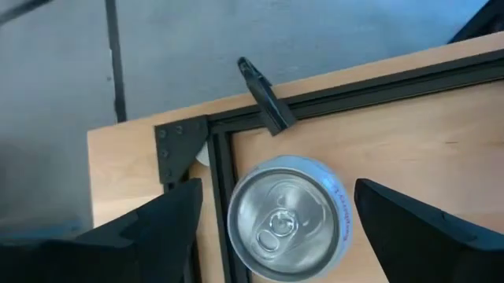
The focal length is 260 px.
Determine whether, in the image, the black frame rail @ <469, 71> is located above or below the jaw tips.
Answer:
above
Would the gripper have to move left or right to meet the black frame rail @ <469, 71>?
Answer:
right
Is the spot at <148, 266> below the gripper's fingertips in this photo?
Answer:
yes
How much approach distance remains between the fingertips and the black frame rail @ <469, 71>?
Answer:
0.104 meters
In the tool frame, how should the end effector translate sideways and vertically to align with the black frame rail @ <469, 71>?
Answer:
right: 0.154 meters / up: 0.042 meters
